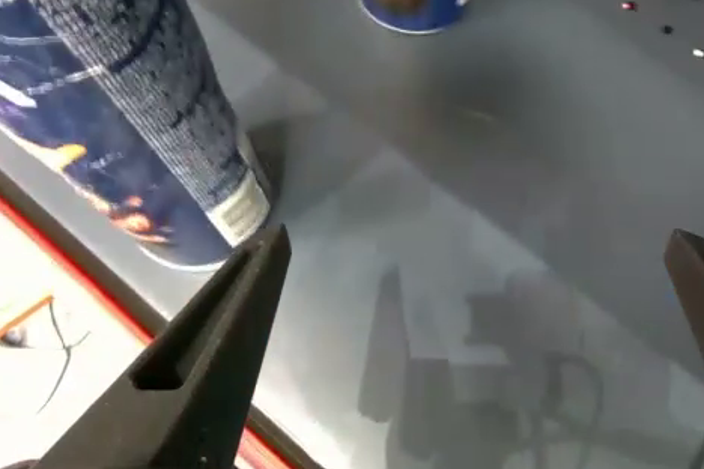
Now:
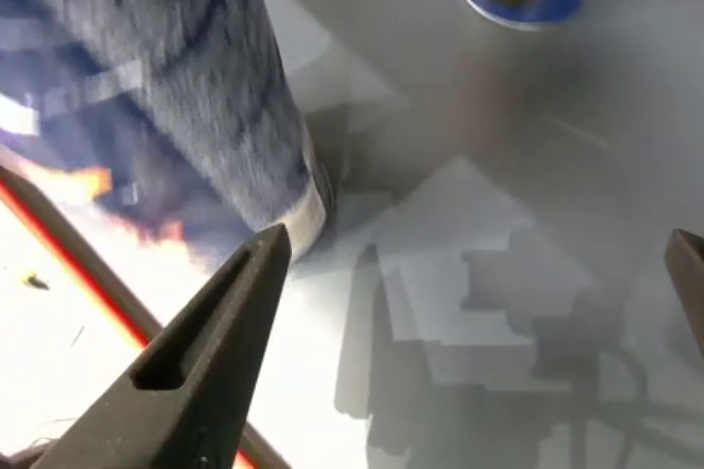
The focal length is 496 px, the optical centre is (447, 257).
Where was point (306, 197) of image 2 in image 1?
[244, 184]
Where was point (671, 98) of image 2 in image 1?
[558, 88]
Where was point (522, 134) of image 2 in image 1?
[432, 126]
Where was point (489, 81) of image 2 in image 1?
[402, 87]
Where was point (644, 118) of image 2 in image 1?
[536, 105]
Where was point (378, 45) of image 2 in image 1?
[306, 65]
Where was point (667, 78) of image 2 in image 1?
[553, 73]
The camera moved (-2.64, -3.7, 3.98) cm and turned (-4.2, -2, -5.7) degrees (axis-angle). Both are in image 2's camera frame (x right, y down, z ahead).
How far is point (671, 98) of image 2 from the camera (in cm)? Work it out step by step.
Same point in image 1: (558, 88)
Lens distortion: small
Corrected for the turn = (558, 88) rotated by (4.2, 2, 5.7) degrees = (598, 58)
Shift in x = 598 − 671 = -73 px
Pixels from centre = 598 − 447 = 151 px
Depth = (focal length × move right − pixels from centre × move ahead) / shift = (496 × (-2.64) − 151 × 3.98) / (-73) = (-1309.44 − 600.98) / (-73) = -1910.42 / (-73) = 26.2 cm
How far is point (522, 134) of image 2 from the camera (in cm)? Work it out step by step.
Same point in image 1: (432, 126)
Lens distortion: small
Corrected for the turn = (432, 126) rotated by (4.2, 2, 5.7) degrees = (464, 86)
Shift in x = 464 − 522 = -58 px
Pixels from centre = 464 − 447 = 17 px
Depth = (focal length × move right − pixels from centre × move ahead) / shift = (496 × (-2.64) − 17 × 3.98) / (-58) = (-1309.44 − 67.66) / (-58) = -1377.1 / (-58) = 23.7 cm
